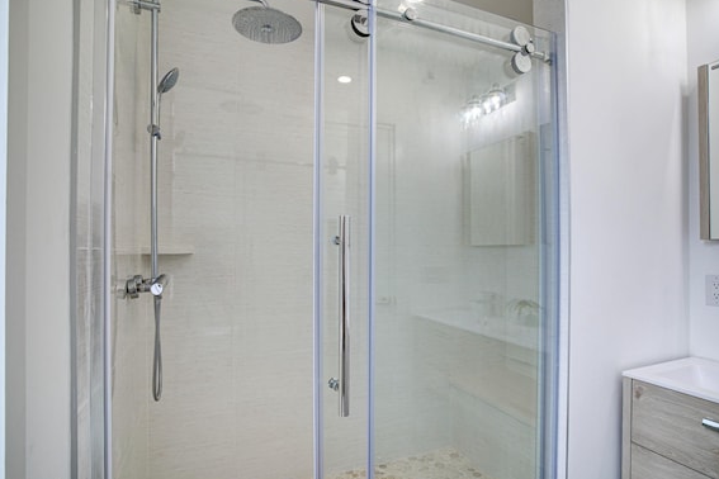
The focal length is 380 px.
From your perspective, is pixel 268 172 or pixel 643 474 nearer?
pixel 643 474

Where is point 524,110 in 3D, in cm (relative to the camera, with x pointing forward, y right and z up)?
(134, 60, 46)

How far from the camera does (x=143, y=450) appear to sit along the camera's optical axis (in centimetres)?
163

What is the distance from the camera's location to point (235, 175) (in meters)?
1.83

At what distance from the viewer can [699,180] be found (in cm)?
145

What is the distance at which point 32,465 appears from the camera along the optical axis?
700 mm

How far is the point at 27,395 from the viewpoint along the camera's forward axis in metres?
0.70

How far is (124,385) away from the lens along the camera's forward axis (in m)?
1.26

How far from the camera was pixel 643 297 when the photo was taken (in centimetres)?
141

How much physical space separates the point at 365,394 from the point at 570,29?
4.61 feet

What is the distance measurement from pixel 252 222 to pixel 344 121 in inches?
35.0

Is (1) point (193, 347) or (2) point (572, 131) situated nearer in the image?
(2) point (572, 131)

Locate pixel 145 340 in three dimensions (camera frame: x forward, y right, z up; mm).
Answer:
(1694, -925, -437)

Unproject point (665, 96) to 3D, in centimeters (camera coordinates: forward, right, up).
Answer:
(146, 122, 57)

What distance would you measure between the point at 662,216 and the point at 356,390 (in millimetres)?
1360

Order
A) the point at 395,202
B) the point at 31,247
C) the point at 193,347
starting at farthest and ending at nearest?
the point at 193,347, the point at 395,202, the point at 31,247

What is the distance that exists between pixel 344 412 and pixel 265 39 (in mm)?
1626

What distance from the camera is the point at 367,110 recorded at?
114 centimetres

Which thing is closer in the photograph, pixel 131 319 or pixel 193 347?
pixel 131 319

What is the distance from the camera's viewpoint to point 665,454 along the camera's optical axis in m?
1.18

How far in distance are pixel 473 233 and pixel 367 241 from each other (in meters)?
0.38

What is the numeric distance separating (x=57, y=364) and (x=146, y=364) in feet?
3.58

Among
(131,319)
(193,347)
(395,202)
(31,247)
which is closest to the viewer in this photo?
(31,247)
